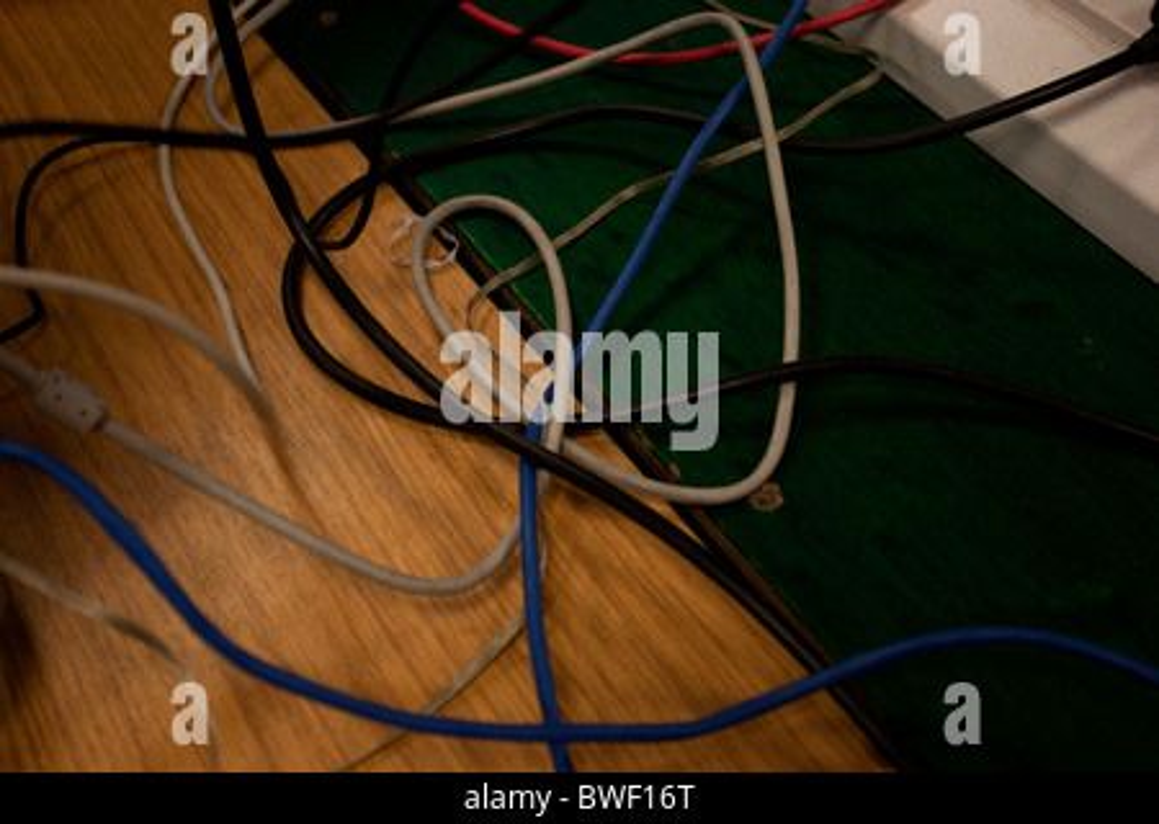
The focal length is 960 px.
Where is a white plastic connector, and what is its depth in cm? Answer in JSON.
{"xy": [70, 400], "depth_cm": 41.0}
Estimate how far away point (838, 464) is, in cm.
52.3
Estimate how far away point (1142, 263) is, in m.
0.593
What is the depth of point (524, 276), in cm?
57.6
